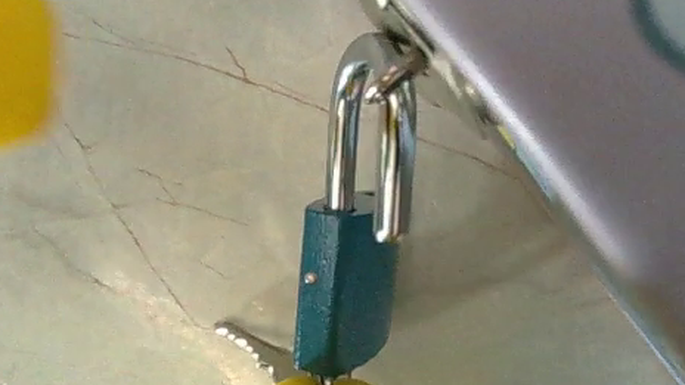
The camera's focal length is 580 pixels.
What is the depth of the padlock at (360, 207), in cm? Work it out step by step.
Actual size ≈ 1.4 cm
Edge pixels: (319, 200), (409, 216)
Size in the image = sqrt((409 - 319)^2 + (216 - 200)^2) = 91 px
Distance from the camera = focal length * actual size / size in the image = 580 * 1.4 / 91 = 8.9 cm
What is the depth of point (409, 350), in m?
0.109
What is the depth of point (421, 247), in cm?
10.7
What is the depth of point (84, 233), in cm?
12.6
